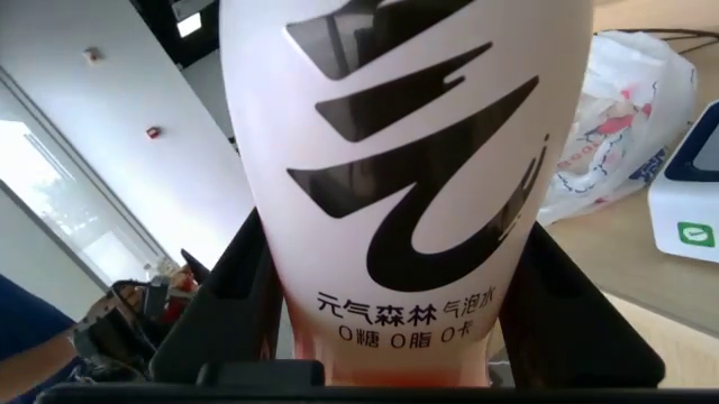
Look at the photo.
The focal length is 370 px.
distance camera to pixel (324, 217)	67 millimeters
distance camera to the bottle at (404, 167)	61 millimeters
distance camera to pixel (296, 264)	77 millimeters
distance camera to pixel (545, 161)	67 millimeters
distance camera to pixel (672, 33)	560 millimeters
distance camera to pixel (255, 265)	90 millimeters
